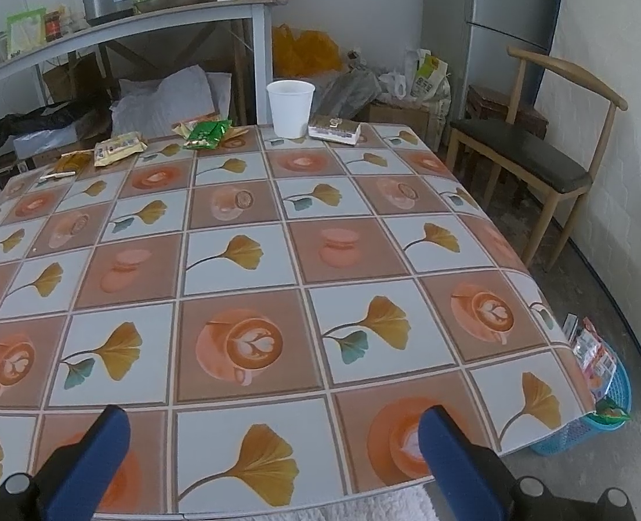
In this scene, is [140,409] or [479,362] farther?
[479,362]

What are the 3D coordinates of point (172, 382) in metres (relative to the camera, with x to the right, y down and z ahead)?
(-0.097, 0.079, 0.211)

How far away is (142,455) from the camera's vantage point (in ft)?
0.549

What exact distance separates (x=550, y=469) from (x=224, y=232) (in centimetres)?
82.6

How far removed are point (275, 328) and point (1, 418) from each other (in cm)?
22.6

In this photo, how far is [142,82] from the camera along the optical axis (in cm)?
141.7

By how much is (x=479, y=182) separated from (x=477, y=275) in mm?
1282

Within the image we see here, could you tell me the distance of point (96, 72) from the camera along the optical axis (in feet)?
5.504

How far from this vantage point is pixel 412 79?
189.2 centimetres

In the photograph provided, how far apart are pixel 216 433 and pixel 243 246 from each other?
183 mm

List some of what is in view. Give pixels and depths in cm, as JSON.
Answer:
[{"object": "table", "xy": [247, 271], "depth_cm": 30.2}]

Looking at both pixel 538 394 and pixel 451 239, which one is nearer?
pixel 538 394

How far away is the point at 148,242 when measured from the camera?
329mm

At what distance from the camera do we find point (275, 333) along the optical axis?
251 mm

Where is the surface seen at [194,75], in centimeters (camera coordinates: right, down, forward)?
(-52.6, -85.8, 139.2)

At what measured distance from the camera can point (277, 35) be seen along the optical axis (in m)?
1.624

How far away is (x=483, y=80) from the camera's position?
1.548 metres

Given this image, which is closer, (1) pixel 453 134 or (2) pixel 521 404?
(2) pixel 521 404
